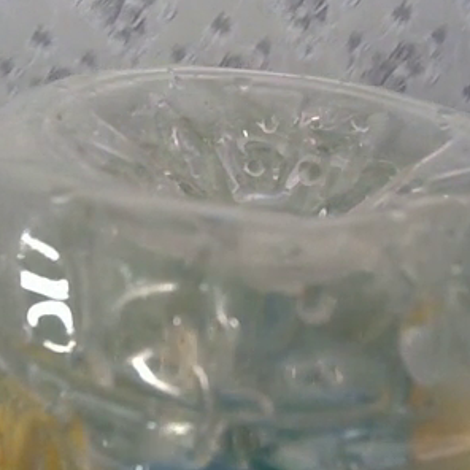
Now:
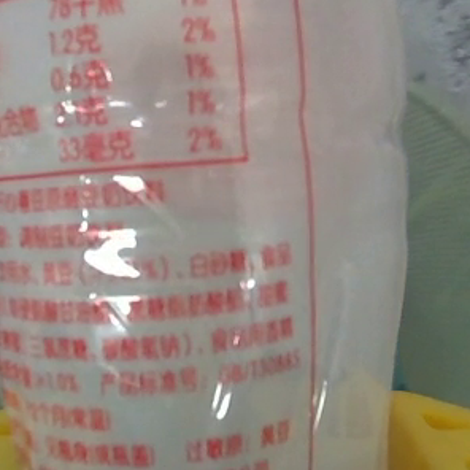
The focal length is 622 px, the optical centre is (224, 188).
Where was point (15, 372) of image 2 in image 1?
moved
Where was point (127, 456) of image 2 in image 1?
out of view
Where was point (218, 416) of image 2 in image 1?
out of view
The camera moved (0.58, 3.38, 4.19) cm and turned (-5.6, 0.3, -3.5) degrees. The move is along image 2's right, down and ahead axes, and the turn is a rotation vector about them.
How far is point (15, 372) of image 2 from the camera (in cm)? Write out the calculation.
Same point in image 1: it moved, so can't triangulate
Depth by eye ≈ 6.3 cm
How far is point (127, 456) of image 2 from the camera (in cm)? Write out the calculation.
Same point in image 1: out of view, so can't triangulate
Depth by eye ≈ 5.8 cm
